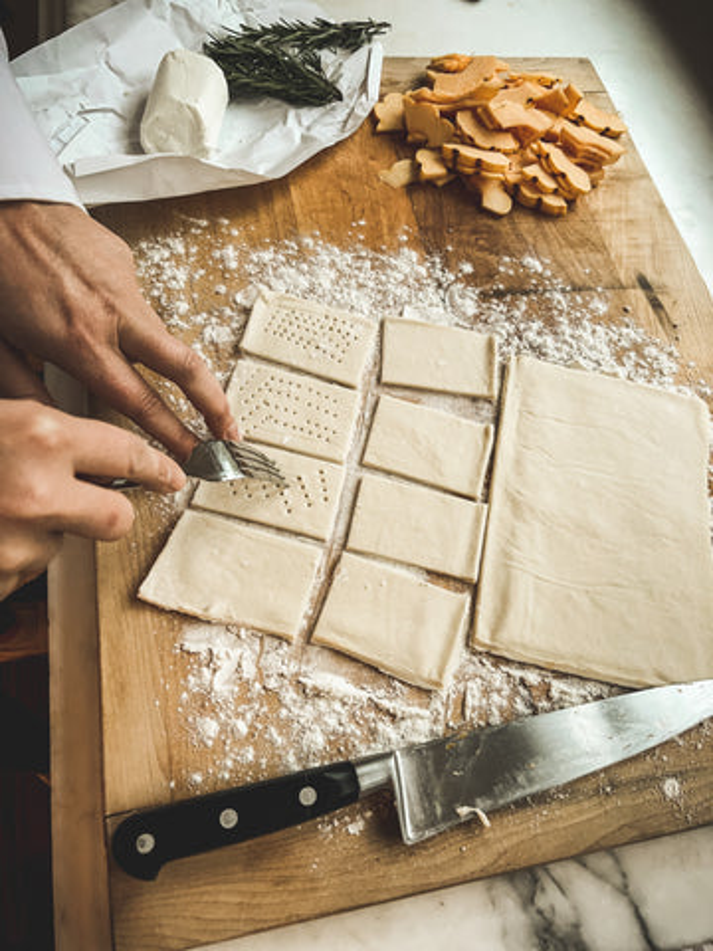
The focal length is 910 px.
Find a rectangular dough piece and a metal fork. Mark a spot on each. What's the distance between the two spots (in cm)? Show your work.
Rectangular dough piece: at (234, 575), depth: about 50.3 cm
Metal fork: at (222, 464), depth: about 50.6 cm
Gap across the image: about 6.2 cm
Depth gap = 50.6 - 50.3 = 0.3 cm
Distance = sqrt(gap across the image^2 + depth gap^2) = sqrt(6.2^2 + 0.3^2) = 6.2 cm
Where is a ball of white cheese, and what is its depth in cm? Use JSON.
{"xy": [185, 105], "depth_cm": 59.5}
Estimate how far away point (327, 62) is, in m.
0.686
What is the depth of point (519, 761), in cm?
46.2
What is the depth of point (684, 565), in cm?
52.8
